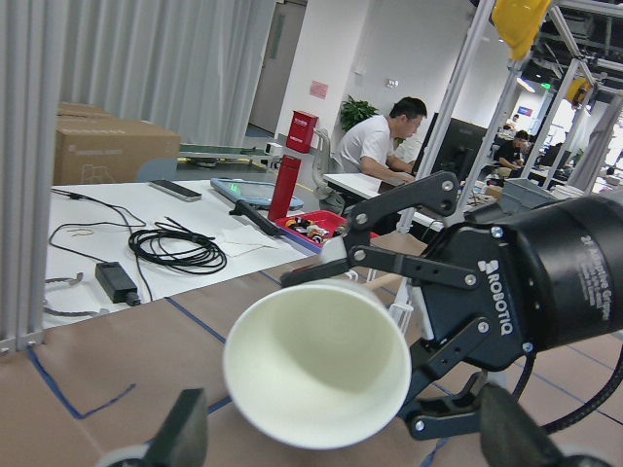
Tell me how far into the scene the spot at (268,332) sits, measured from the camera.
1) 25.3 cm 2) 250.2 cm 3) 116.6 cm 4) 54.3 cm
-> 1) 25.3 cm
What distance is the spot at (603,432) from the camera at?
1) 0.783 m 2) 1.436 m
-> 1) 0.783 m
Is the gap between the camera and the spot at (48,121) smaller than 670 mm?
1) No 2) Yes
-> 2) Yes
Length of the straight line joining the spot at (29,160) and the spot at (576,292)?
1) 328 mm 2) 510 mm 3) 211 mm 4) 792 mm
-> 2) 510 mm
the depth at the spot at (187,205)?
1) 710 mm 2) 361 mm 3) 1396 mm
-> 3) 1396 mm
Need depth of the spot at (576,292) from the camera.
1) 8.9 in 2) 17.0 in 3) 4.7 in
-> 1) 8.9 in
